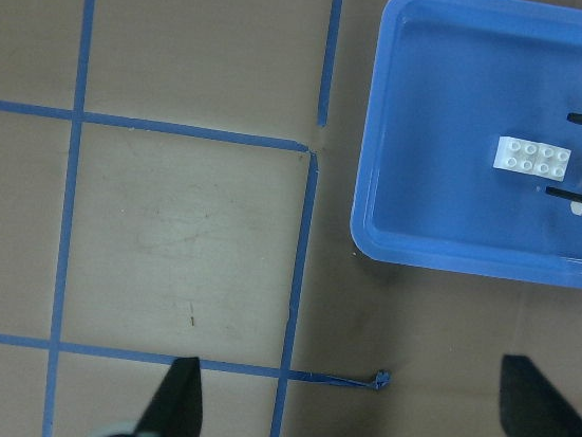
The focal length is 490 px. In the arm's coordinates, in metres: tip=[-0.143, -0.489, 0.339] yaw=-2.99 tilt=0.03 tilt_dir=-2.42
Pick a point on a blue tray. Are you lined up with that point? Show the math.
Blue tray: at (473, 67)
Going straight down, the gripper lands at: (318, 210)
Error right in the image ≈ 0.160 m
Error up in the image ≈ 0.145 m
Image right, in the arm's axes = (cos(yaw), sin(yaw)) = (cos(-2.99), sin(-2.99)) = (-0.989, -0.151)
Image up, in the arm's axes = (-sin(yaw), cos(yaw)) = (0.151, -0.989)
Move = error right × image right + error up × image up = 0.160 × (-0.989, -0.151) + 0.145 × (0.151, -0.989) = (-0.136, -0.168) m
Target = tip + move = (-0.143, -0.489) + (-0.136, -0.168) = (-0.279, -0.657) m
Distance to move = √((-0.136)² + (-0.168)²) = 0.216 m
Lined up (within 0.02 m)? 0.216 ≥ 0.02, so no
